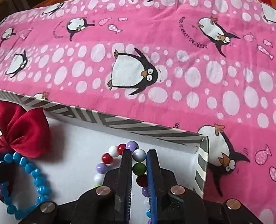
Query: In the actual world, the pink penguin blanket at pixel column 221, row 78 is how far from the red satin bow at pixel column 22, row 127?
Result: 20.5 cm.
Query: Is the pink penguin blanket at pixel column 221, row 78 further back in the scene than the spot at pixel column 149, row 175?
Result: Yes.
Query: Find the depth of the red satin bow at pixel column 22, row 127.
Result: 15.0 cm.
